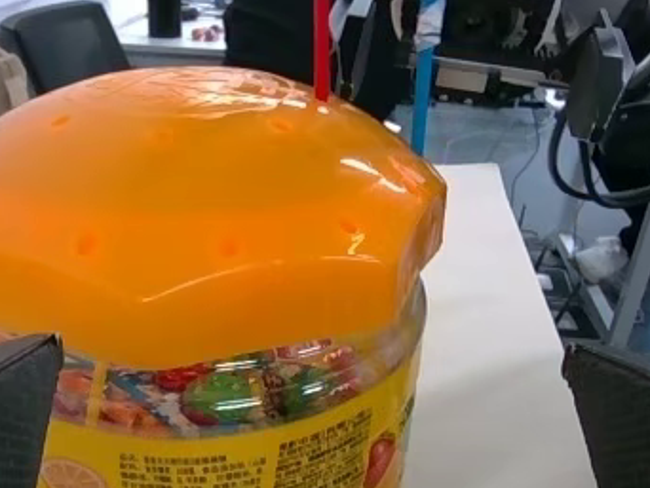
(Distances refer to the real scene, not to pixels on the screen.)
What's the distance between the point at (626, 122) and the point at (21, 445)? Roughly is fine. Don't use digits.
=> three hundred eighty-nine millimetres
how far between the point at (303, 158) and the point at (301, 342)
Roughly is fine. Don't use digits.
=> forty-three millimetres
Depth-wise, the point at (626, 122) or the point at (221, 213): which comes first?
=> the point at (221, 213)
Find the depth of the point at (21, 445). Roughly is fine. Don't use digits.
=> eighty-one millimetres
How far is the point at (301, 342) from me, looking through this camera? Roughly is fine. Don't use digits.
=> one hundred sixty-one millimetres
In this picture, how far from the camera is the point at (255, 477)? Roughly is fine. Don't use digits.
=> one hundred sixty-nine millimetres
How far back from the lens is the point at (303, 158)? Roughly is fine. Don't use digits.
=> one hundred seventy-five millimetres
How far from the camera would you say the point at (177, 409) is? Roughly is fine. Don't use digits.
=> one hundred fifty-seven millimetres
